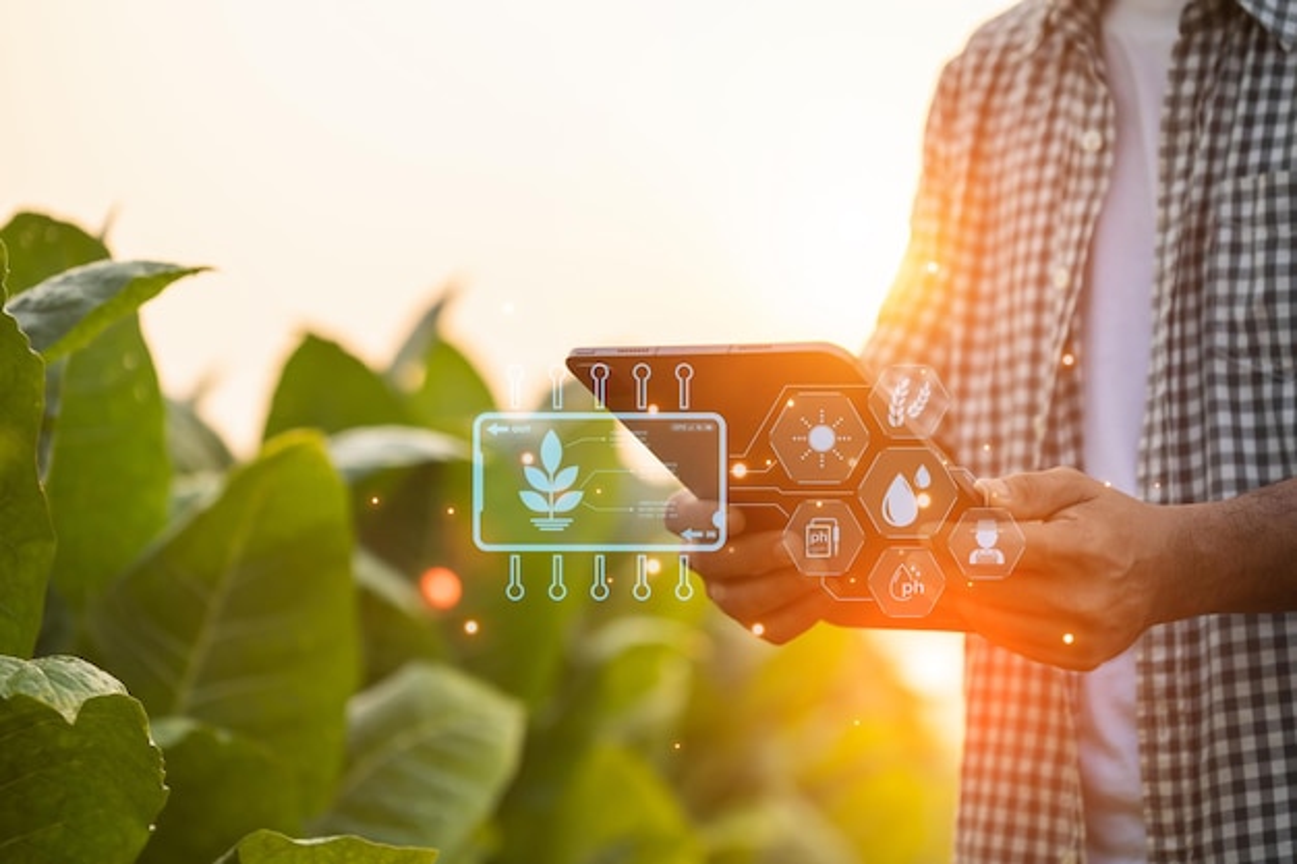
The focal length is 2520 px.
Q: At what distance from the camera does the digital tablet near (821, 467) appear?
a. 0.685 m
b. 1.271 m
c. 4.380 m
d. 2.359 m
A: b. 1.271 m
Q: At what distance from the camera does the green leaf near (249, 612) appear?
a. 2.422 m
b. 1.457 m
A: b. 1.457 m
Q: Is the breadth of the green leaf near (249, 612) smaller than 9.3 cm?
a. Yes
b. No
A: b. No
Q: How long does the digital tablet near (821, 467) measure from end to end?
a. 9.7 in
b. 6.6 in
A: a. 9.7 in
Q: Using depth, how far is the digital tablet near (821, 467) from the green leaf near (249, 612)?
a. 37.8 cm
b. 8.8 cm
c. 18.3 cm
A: a. 37.8 cm
